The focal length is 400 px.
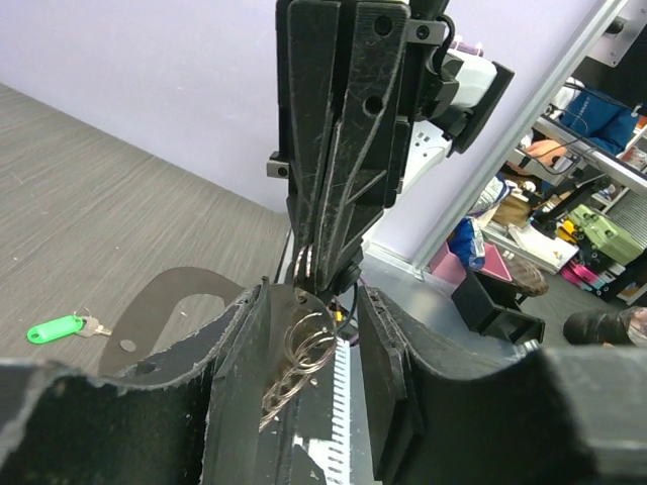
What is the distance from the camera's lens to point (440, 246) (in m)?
0.874

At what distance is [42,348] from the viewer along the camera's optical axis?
38.1 cm

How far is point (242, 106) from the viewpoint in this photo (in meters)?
0.751

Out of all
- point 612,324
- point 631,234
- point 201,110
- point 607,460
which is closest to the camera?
point 607,460

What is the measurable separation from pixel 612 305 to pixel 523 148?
14.155 ft

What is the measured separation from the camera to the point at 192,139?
78.4 centimetres

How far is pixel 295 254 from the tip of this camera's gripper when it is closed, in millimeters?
23

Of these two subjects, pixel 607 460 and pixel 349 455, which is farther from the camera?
pixel 349 455

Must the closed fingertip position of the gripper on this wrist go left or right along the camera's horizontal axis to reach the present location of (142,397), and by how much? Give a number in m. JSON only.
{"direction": "left", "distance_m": 0.016}

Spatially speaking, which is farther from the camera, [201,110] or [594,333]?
[594,333]

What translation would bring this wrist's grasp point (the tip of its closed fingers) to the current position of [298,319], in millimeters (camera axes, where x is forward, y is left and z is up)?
(6, 7, -11)

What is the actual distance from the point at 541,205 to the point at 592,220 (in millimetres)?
3807

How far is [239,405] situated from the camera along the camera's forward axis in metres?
0.085

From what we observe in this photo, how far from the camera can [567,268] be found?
170.95 inches

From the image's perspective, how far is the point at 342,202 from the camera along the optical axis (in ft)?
0.544

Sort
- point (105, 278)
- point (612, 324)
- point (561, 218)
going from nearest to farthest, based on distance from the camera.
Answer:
point (105, 278) → point (561, 218) → point (612, 324)

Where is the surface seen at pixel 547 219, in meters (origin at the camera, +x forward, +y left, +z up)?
(1.325, -0.750, 0.084)

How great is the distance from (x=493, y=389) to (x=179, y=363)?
5.5cm

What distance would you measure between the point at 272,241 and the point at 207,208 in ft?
0.424

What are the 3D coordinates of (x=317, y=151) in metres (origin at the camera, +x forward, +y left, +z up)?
(0.170, 0.003, 0.040)

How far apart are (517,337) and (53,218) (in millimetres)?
836

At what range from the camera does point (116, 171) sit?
671mm

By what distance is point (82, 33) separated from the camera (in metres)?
0.698

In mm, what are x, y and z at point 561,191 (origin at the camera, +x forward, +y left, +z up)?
(1201, -724, 162)

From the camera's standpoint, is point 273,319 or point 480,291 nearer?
point 273,319

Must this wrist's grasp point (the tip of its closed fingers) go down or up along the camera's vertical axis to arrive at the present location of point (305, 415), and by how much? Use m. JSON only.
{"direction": "down", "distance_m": 0.179}

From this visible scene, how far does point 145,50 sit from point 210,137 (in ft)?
0.612
